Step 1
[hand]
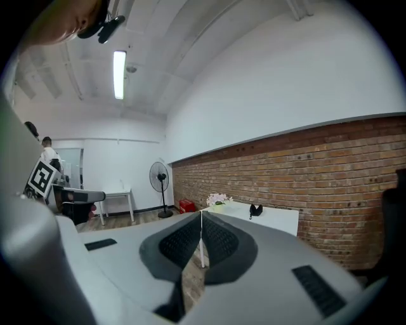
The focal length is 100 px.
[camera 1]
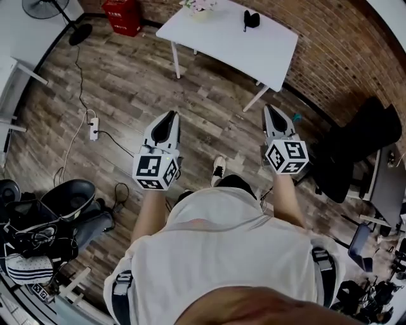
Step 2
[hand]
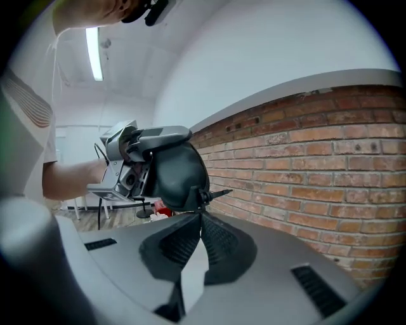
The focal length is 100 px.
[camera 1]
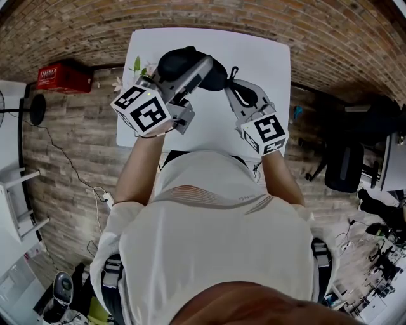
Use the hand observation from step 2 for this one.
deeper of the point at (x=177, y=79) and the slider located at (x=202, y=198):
point at (x=177, y=79)
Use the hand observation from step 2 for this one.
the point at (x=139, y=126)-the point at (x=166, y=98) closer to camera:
point at (x=166, y=98)
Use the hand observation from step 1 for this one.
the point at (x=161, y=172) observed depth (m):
2.5
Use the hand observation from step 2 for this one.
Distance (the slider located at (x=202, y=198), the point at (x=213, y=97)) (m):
0.6
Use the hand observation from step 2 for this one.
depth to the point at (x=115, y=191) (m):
0.1
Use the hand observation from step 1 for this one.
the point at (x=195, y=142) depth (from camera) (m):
1.6
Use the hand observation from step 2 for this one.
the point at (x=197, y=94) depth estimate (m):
0.6
